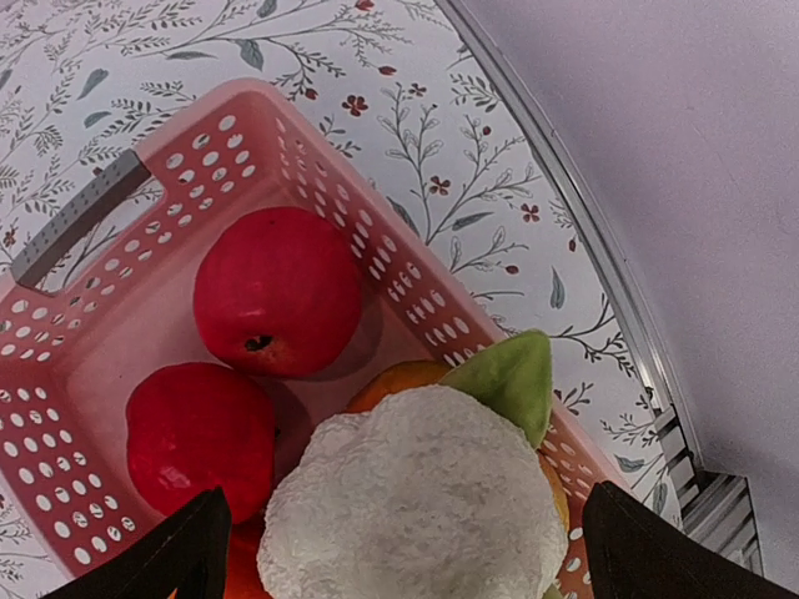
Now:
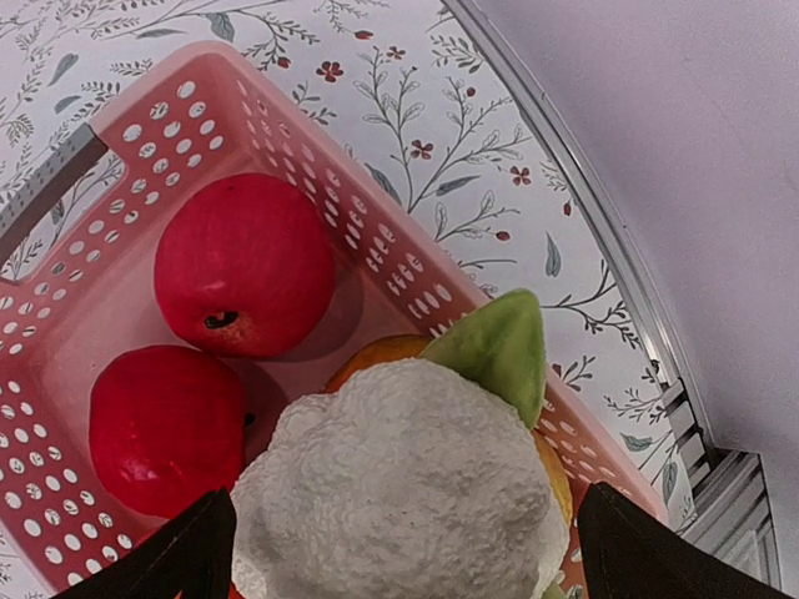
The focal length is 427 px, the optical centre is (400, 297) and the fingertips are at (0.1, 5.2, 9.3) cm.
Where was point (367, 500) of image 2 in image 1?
[400, 507]
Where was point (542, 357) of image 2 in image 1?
[549, 387]
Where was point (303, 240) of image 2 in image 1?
[338, 273]
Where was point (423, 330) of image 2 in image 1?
[437, 356]
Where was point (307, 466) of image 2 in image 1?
[347, 477]
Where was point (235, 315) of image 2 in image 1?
[270, 338]
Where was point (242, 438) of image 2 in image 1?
[272, 451]
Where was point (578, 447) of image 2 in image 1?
[576, 466]
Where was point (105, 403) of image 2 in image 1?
[144, 415]
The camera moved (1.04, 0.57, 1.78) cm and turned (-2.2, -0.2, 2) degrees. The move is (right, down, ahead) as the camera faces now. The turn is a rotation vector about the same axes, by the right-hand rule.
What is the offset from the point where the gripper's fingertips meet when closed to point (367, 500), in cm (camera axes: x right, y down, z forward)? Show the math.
Match in image 1: (400, 507)
Lens distortion: too large to triangulate
Depth by eye ≈ 9.3 cm
Right of the camera ≈ -0.8 cm
Down from the camera ≈ 4.8 cm
Offset = (right, down, depth) - fingertips = (-0.8, 4.8, 9.3) - (0.1, 5.2, 9.3) = (-0.9, -0.4, 0.0) cm
Is that point where the fingertips would close? yes
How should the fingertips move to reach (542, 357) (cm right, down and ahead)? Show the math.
Match in image 1: (549, 387)
Lens distortion: too large to triangulate
Depth by eye ≈ 11.9 cm
Right of the camera ≈ 4.1 cm
Down from the camera ≈ 1.8 cm
Offset = (right, down, depth) - fingertips = (4.1, 1.8, 11.9) - (0.1, 5.2, 9.3) = (4.0, -3.4, 2.6) cm
Is that point where the fingertips would close? no
